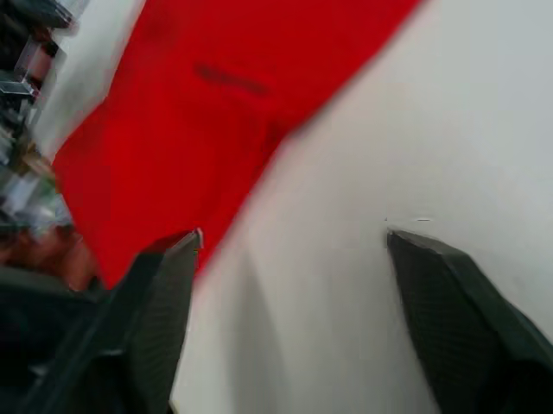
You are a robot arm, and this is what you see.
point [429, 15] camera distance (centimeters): 11.9
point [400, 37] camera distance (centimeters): 12.2
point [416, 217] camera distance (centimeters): 10.0
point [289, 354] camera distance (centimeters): 11.1
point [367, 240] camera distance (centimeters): 10.7
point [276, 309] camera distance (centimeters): 12.1
